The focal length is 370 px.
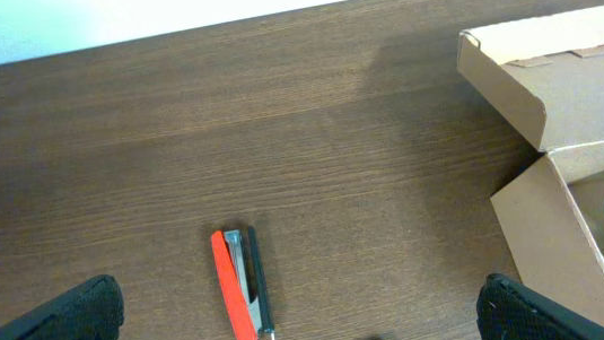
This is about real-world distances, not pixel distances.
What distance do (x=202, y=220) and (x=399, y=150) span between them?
20.8cm

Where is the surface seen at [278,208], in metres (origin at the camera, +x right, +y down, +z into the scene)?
(-0.023, 0.037, 0.360)

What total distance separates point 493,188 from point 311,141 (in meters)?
0.184

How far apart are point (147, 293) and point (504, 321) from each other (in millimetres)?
326

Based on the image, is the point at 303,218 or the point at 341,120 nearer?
the point at 303,218

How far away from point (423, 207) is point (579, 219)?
0.428 ft

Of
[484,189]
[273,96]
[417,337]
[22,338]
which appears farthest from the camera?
[273,96]

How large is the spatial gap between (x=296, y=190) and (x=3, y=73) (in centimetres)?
40.3

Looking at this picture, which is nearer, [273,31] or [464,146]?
[464,146]

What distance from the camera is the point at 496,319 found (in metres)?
0.087

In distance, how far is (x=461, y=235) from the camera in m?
0.337

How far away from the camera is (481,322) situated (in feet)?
0.313

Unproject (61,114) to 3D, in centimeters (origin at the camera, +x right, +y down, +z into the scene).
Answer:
(-27.9, -6.4, 42.2)

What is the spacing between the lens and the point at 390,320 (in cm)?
31.5

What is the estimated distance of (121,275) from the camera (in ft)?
1.135

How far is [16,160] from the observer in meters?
0.403

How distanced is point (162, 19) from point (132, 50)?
0.054 m

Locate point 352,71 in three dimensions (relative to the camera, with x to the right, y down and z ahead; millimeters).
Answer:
(58, -112, 414)

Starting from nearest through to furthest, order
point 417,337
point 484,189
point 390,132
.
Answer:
1. point 417,337
2. point 484,189
3. point 390,132

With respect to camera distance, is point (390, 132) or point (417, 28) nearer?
point (390, 132)

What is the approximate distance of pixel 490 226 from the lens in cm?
33.8

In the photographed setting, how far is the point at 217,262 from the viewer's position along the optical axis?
12.81 inches

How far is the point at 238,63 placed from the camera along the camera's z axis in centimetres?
43.0
